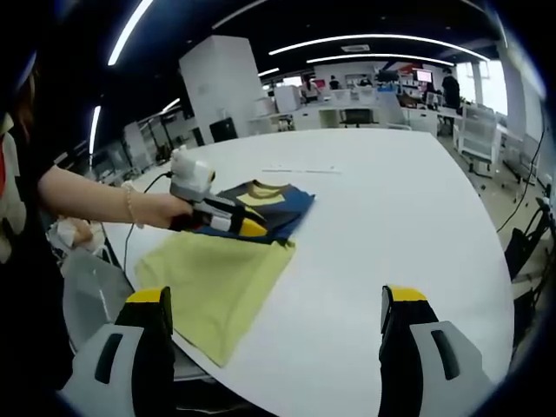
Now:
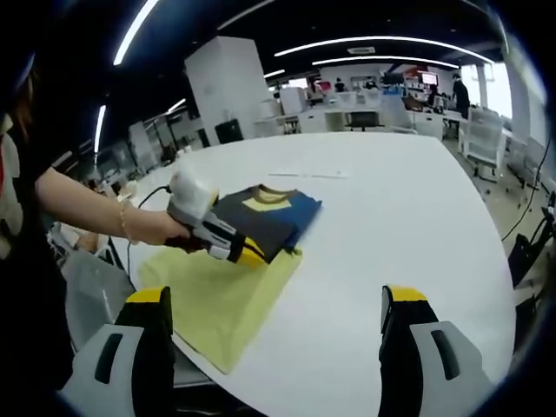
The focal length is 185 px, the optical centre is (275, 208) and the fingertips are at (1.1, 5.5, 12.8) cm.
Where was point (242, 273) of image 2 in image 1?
[237, 265]
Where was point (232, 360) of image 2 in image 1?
[227, 352]
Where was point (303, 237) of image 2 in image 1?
[297, 229]
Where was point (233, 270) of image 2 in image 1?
[228, 262]
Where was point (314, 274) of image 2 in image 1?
[307, 267]
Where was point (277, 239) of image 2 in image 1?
[271, 231]
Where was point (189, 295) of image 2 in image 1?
[186, 288]
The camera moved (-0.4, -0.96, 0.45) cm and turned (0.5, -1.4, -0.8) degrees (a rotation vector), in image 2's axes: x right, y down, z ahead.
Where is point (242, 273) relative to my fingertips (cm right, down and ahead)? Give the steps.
Match in image 1: (237, 265)
Lens distortion: small
Without the rotation = (237, 265) rotated by (-0.5, 1.4, 0.8) degrees = (241, 266)
Shift in y = 266 − 273 = -7 px, too small to triangulate
Depth ≈ 31.7 cm
Right of the camera ≈ -6.0 cm
Down from the camera ≈ 11.8 cm
Offset = (right, down, depth) − fingertips = (-6.0, 11.8, 31.7) − (1.1, 5.5, 12.8) = (-7.1, 6.3, 18.9) cm
Between the fingers? no
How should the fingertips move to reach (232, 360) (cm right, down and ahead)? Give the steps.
Match in image 1: (227, 352)
Lens distortion: too large to triangulate
Depth ≈ 17.9 cm
Right of the camera ≈ -5.8 cm
Down from the camera ≈ 20.4 cm
Offset = (right, down, depth) − fingertips = (-5.8, 20.4, 17.9) − (1.1, 5.5, 12.8) = (-6.9, 14.9, 5.1) cm
Between the fingers? no
